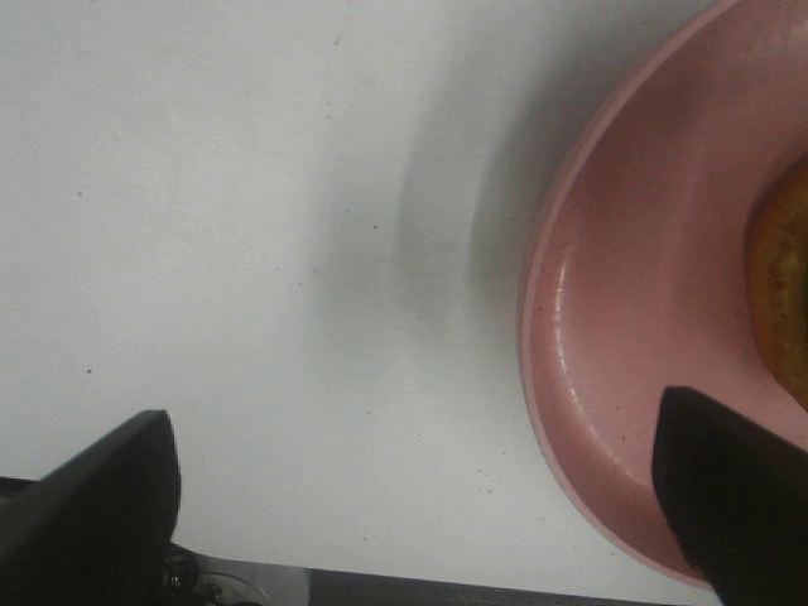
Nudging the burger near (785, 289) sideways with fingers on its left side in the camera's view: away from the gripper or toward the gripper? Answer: away from the gripper
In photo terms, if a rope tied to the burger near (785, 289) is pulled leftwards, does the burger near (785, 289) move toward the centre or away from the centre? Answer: toward the centre
